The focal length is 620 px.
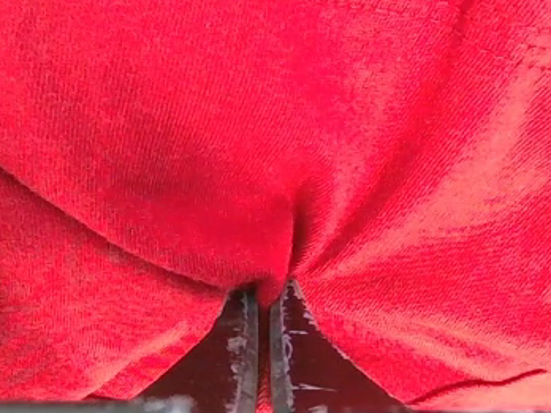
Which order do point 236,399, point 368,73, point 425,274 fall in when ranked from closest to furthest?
point 236,399 → point 368,73 → point 425,274

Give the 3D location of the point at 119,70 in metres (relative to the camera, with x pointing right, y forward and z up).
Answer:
(-0.027, 0.108, 0.024)

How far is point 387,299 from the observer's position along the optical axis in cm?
13.0

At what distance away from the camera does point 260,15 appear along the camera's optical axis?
10.4 cm

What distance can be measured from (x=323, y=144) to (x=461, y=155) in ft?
0.082

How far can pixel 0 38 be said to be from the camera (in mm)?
105

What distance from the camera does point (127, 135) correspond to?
11.5 centimetres

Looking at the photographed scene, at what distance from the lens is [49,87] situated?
0.360ft

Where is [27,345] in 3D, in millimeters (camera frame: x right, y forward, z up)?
(-55, 136, -31)

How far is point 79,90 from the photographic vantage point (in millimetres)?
110

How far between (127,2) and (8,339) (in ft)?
0.256

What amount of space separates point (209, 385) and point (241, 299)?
1.68 inches

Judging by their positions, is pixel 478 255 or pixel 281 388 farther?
pixel 478 255

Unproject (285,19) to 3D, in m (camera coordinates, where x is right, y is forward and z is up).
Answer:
(0.002, 0.104, 0.031)

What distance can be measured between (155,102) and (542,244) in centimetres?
8.2

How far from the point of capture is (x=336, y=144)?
115mm

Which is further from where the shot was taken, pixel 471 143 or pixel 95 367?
pixel 95 367

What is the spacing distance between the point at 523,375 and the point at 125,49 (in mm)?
120

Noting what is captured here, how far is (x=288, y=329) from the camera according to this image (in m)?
0.109

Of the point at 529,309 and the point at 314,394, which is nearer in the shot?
the point at 314,394

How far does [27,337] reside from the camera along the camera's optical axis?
13.5cm

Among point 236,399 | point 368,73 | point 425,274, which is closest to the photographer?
point 236,399

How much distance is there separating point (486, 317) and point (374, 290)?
0.024 metres
